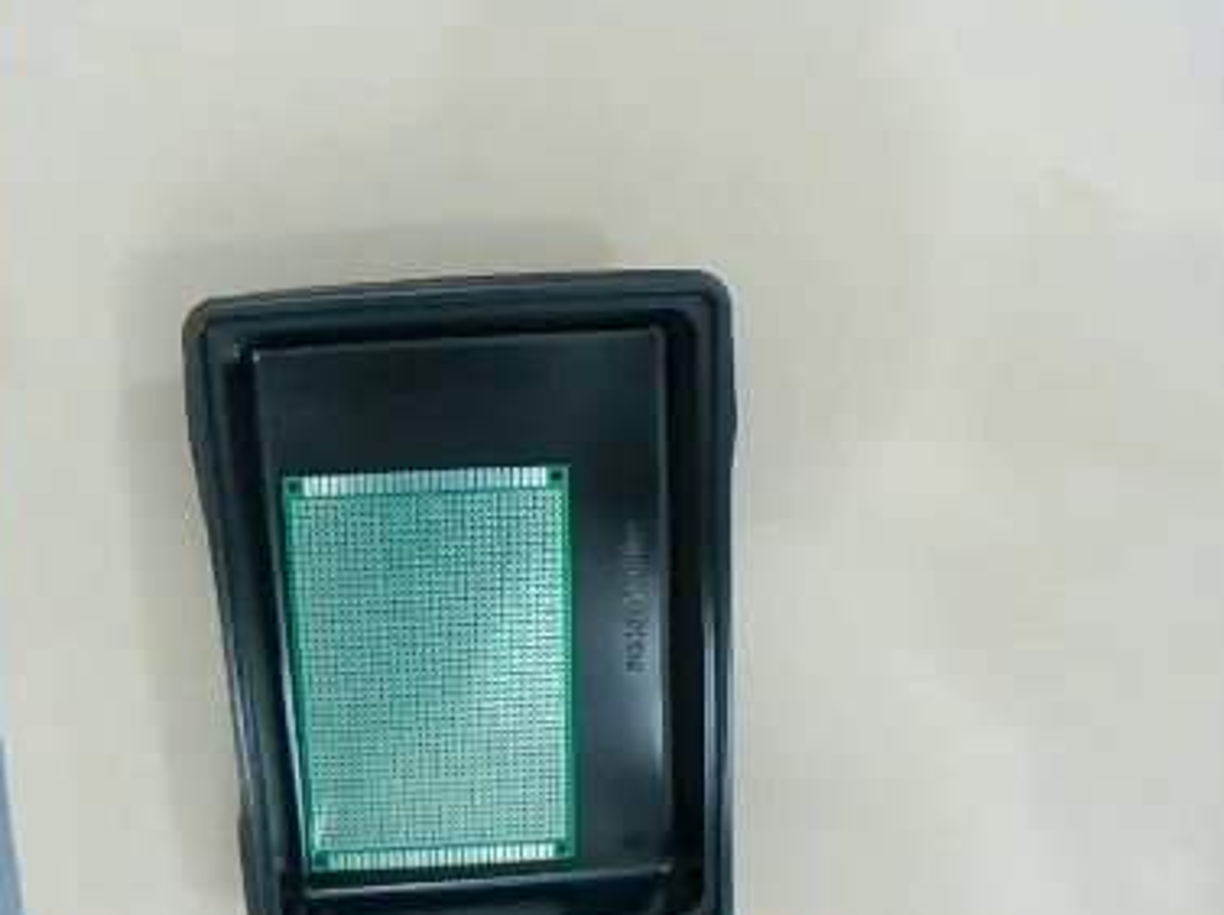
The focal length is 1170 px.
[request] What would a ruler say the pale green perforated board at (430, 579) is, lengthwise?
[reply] 11.7 cm
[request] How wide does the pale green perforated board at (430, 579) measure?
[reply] 7.9 cm
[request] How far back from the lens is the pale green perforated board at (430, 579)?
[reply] 32.6 cm
